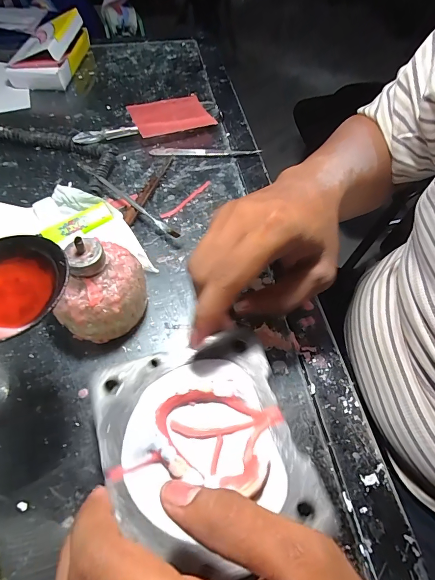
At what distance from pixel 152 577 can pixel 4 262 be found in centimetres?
17.8

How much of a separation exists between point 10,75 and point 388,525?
2.178 ft

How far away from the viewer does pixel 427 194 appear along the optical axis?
0.991 ft

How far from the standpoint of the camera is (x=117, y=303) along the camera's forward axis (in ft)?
0.85

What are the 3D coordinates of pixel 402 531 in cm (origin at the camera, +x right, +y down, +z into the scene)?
(11.6, 15.0, 22.4)

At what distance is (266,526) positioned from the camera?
13.8 centimetres

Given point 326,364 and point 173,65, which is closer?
point 326,364

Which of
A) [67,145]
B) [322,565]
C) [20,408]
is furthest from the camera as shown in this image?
[67,145]

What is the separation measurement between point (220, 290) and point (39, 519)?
0.18m

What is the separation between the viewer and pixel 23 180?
1.279ft

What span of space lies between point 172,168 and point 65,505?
0.34m

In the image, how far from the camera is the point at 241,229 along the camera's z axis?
220 mm

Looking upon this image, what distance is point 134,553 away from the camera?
0.391 ft

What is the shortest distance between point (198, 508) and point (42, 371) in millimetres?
182

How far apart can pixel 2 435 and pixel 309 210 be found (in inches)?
10.46

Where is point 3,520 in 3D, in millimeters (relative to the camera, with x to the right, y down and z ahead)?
(-134, 144, 220)

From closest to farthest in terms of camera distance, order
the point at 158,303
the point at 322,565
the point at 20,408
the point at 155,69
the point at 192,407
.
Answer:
1. the point at 322,565
2. the point at 192,407
3. the point at 20,408
4. the point at 158,303
5. the point at 155,69

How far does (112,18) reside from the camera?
0.90m

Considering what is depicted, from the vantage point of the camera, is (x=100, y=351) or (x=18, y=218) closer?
(x=100, y=351)

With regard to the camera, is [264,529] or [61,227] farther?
[61,227]

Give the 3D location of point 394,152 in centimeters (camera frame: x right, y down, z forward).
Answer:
(18.7, -14.6, 36.4)

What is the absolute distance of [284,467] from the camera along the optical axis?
0.664ft

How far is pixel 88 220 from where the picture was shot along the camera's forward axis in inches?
13.57
